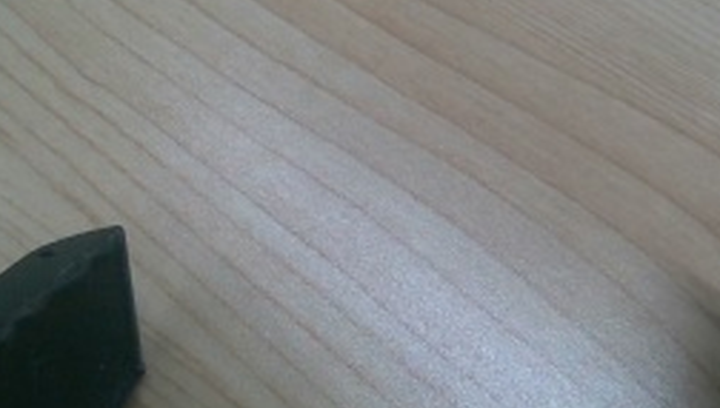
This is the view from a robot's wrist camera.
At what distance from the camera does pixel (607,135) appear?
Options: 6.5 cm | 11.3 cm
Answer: 11.3 cm
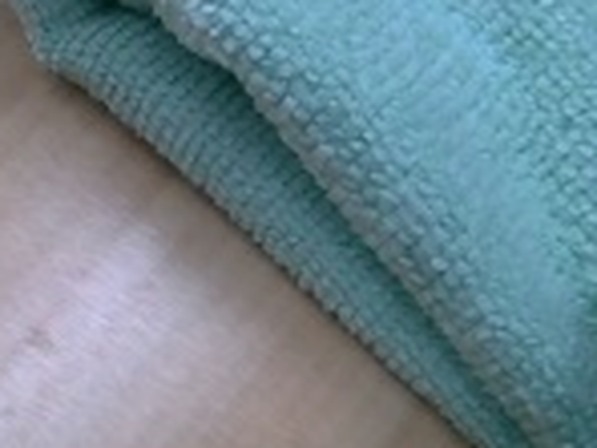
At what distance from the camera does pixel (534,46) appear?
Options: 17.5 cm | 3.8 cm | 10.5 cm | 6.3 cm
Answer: 10.5 cm
